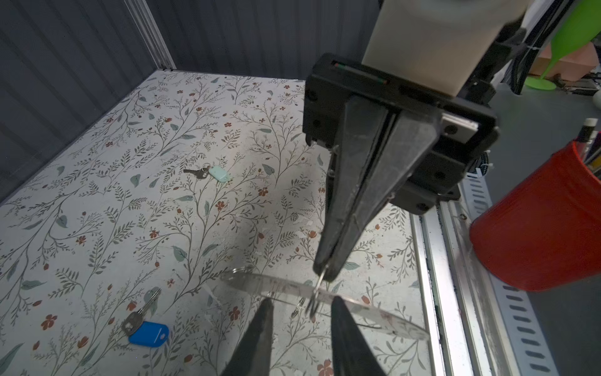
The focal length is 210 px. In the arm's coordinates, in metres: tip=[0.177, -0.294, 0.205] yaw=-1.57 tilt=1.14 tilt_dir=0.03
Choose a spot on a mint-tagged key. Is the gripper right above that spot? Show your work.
Mint-tagged key: pixel (219, 174)
Where the gripper would land: (309, 347)
Offset right in the image ≈ -0.160 m
Offset up in the image ≈ 0.252 m
Image right, in the arm's axes = (cos(yaw), sin(yaw)) = (cos(-1.57), sin(-1.57)) = (0.001, -1.000)
Image up, in the arm's axes = (-sin(yaw), cos(yaw)) = (1.000, 0.001)
Move = offset right × image right + offset up × image up = -0.160 × (0.001, -1.000) + 0.252 × (1.000, 0.001) = (0.252, 0.160) m
Goal = tip + move = (0.177, -0.294) + (0.252, 0.160) = (0.429, -0.134) m
Length of the move = √(0.252² + 0.160²) = 0.299 m
Lined up (within 0.02 m)? 0.299 ≥ 0.02, so no
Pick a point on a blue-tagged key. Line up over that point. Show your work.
Blue-tagged key: pixel (147, 331)
Where the gripper would land: (309, 347)
Offset right in the image ≈ -0.196 m
Offset up in the image ≈ 0.016 m
Image right, in the arm's axes = (cos(yaw), sin(yaw)) = (cos(-1.57), sin(-1.57)) = (0.001, -1.000)
Image up, in the arm's axes = (-sin(yaw), cos(yaw)) = (1.000, 0.001)
Move = offset right × image right + offset up × image up = -0.196 × (0.001, -1.000) + 0.016 × (1.000, 0.001) = (0.016, 0.196) m
Goal = tip + move = (0.177, -0.294) + (0.016, 0.196) = (0.193, -0.098) m
Length of the move = √(0.016² + 0.196²) = 0.197 m
Lined up to begin with (within 0.02 m)? 0.197 ≥ 0.02, so no
